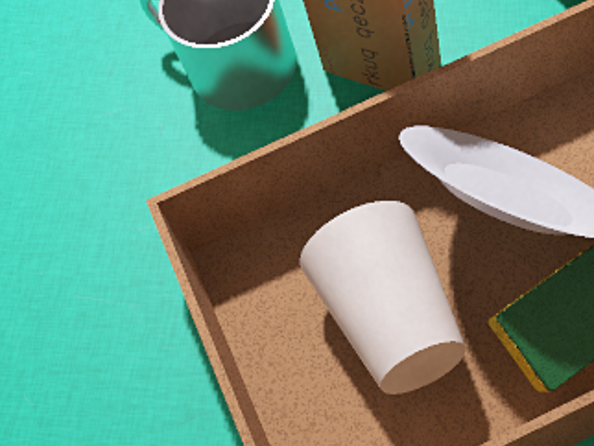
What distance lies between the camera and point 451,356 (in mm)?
593

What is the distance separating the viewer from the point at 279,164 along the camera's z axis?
26.63 inches

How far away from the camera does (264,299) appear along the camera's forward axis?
68.8 centimetres

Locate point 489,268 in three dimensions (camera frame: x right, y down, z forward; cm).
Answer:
(13.5, 3.1, 66.2)

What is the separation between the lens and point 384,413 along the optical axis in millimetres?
626

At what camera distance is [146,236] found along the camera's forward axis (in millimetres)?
739

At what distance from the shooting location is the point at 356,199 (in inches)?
28.06

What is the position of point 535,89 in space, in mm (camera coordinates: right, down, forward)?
(181, -102, 720)

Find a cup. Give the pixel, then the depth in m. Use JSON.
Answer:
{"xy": [386, 293], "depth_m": 0.583}

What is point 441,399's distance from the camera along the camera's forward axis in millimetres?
622

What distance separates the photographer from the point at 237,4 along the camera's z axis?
2.628 feet
